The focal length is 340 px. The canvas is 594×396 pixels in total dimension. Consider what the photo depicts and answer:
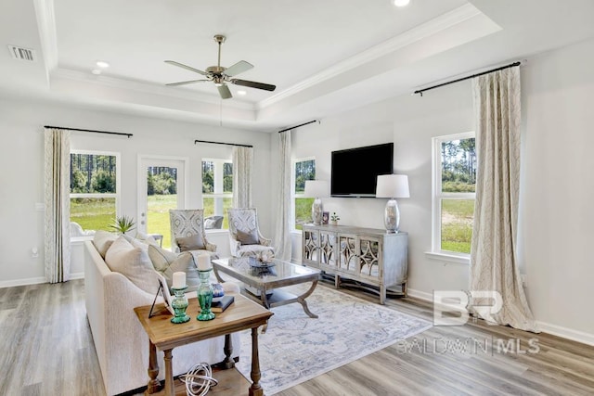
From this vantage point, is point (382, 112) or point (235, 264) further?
point (382, 112)

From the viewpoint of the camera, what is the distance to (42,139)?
5.08 meters

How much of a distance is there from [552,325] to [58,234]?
6.37 meters

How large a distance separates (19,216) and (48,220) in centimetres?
38

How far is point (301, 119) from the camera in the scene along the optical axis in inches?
236

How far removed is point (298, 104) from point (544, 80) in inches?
120

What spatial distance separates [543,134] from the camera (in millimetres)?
3271

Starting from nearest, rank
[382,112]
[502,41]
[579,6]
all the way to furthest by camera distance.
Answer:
[579,6]
[502,41]
[382,112]

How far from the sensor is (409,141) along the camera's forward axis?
449cm

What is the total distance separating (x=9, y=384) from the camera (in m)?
2.35

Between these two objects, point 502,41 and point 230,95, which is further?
point 230,95

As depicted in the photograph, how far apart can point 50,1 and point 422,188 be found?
432cm

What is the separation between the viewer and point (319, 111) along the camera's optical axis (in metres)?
5.46

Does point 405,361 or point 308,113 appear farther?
point 308,113

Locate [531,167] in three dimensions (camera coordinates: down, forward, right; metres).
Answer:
(-0.30, 3.35, 2.33)

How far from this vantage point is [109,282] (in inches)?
84.1

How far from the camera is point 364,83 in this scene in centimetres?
414

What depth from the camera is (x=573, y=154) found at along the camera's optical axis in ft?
10.2

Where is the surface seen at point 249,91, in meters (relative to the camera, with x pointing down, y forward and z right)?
(-1.72, 5.40, -0.77)

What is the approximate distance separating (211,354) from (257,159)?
5089 mm

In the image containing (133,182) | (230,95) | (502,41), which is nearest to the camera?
(502,41)

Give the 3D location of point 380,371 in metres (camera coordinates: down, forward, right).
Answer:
(1.32, 2.56, 0.63)

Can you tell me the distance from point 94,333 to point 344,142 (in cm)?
415
